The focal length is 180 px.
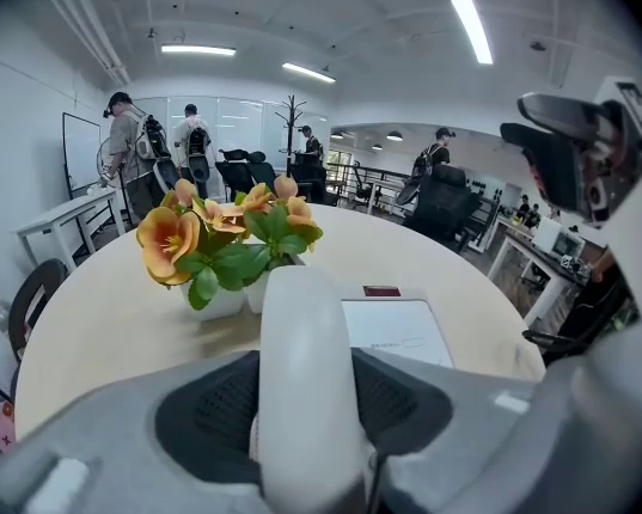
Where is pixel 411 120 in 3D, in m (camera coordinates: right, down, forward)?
(2.027, -2.998, 3.251)

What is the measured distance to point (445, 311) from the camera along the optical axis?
0.30m

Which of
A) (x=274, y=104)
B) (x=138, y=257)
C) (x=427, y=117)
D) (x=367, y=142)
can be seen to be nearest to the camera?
(x=138, y=257)

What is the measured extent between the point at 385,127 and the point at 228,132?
384.7 cm

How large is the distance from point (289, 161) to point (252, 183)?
582 millimetres

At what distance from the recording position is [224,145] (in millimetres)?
3396

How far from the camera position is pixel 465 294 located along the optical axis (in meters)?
0.35

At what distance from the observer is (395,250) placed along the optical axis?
1.639 ft

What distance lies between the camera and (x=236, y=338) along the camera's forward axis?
0.19 m

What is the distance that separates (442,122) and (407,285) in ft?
14.26

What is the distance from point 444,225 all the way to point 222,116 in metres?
4.57

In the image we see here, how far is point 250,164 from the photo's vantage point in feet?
5.24

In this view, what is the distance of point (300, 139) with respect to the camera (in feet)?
14.60

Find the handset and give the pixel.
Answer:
(309, 322)

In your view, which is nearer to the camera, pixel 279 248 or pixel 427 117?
pixel 279 248

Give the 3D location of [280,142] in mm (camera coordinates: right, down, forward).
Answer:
(-1013, -2994, 4210)

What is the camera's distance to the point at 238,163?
1.71m

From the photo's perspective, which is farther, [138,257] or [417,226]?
[417,226]
